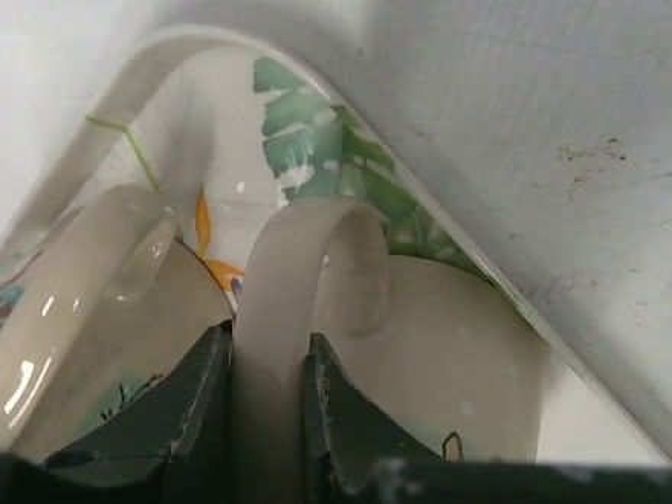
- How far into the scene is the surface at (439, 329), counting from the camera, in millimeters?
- about 191 millimeters
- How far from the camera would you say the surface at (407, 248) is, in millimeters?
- about 192 millimeters
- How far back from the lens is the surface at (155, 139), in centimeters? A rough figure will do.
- about 20 centimeters
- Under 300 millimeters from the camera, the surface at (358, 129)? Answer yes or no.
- yes
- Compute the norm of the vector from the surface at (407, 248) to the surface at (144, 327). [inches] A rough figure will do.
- about 4 inches
